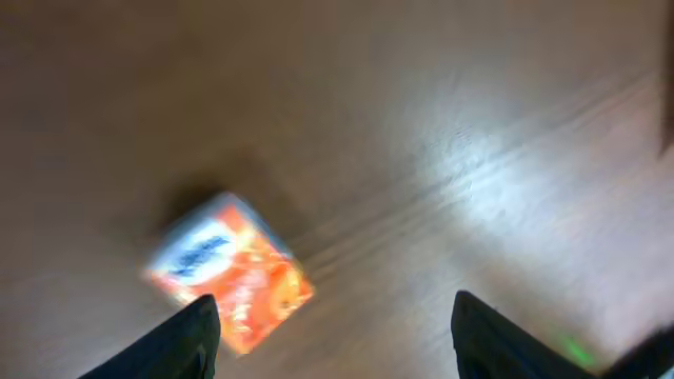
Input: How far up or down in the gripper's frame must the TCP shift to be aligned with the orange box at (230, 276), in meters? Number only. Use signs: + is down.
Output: 0.046
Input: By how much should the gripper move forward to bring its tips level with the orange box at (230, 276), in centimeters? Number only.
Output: 6.9
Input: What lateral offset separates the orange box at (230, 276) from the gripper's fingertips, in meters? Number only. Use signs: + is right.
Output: -0.055
